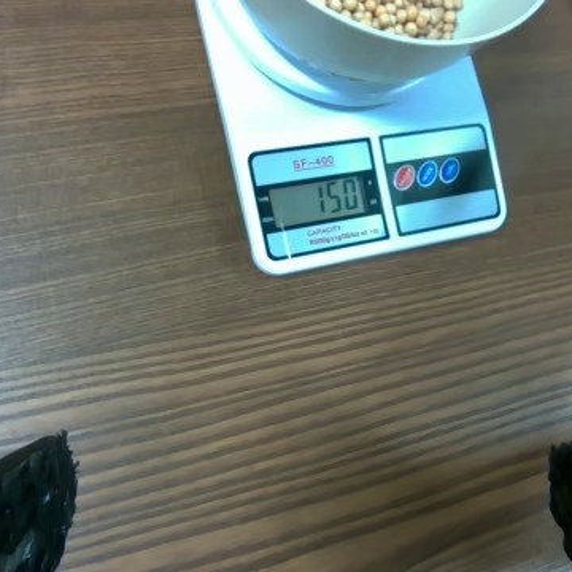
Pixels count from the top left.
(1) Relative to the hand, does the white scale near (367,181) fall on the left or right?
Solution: It's right for the white scale near (367,181).
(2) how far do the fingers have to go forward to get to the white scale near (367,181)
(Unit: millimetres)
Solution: Roughly 201 millimetres.
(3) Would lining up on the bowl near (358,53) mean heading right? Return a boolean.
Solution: true
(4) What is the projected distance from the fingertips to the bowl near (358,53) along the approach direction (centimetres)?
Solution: Approximately 16.0 centimetres.
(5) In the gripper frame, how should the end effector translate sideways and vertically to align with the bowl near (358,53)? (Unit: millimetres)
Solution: Go 13 millimetres to the right and 66 millimetres up.
